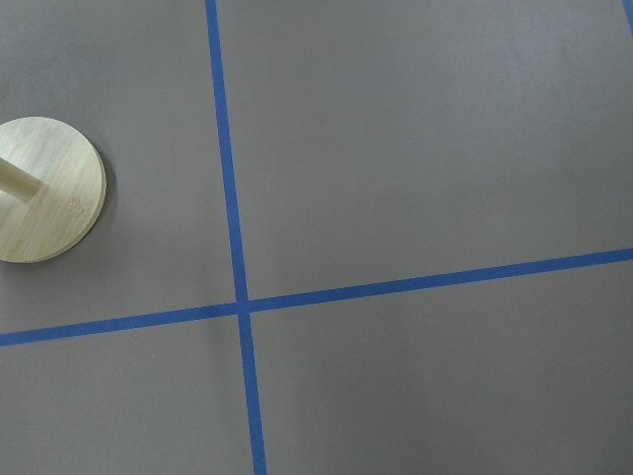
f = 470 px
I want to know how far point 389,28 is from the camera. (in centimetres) It's about 44.0 centimetres away.
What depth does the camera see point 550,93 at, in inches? Close to 17.0 inches.
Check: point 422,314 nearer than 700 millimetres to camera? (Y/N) Y.
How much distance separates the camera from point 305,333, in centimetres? Its depth is about 39.0 centimetres.
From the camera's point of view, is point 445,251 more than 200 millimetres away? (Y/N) Y.
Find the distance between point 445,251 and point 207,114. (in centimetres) Estimated: 24.2 centimetres.
